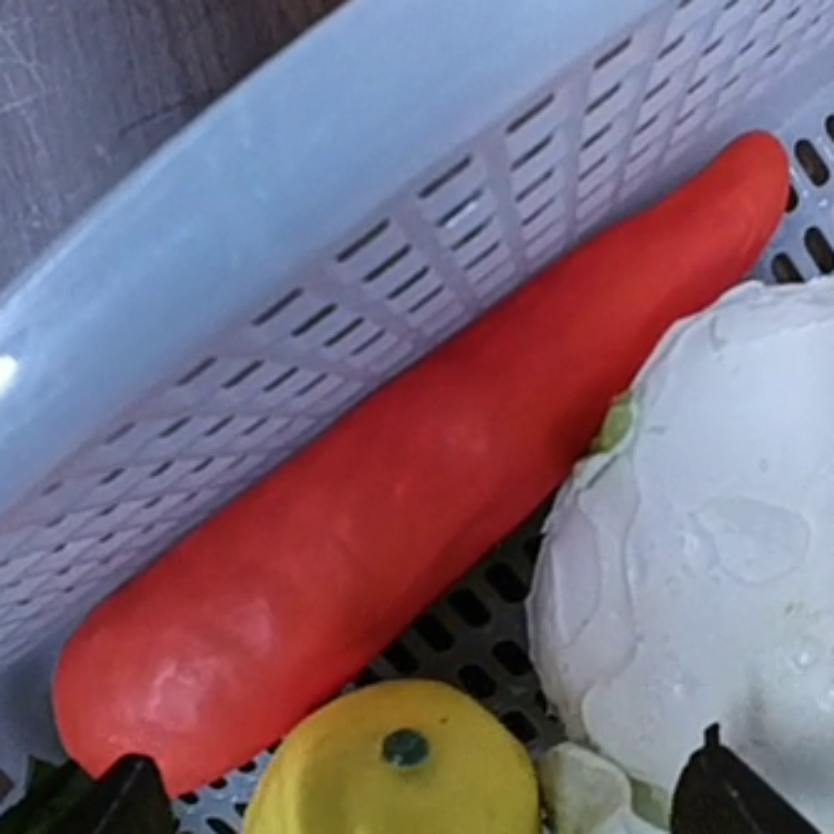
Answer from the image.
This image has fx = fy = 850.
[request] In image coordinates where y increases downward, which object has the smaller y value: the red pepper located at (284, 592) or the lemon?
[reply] the red pepper
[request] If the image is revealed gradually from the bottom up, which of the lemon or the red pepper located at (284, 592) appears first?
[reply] the lemon
